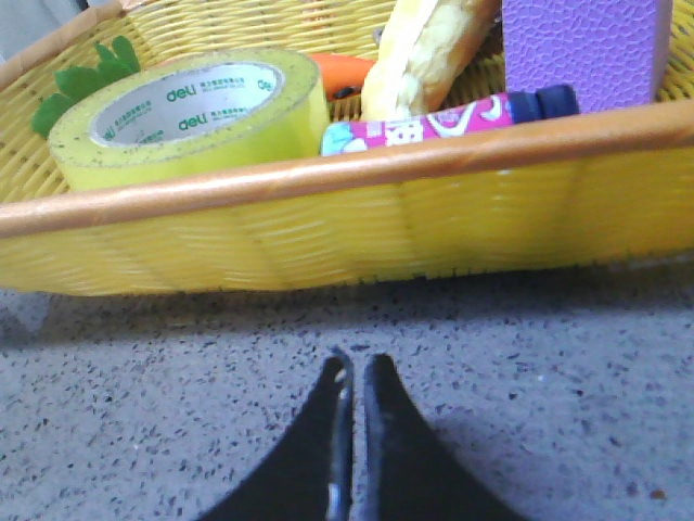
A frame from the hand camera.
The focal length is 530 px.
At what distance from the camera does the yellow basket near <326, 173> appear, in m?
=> 0.124
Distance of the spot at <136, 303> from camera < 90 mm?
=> no
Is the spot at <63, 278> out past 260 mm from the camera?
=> no
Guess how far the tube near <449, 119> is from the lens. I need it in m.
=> 0.167
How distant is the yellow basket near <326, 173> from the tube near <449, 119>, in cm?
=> 6.1
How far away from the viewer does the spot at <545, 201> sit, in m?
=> 0.133
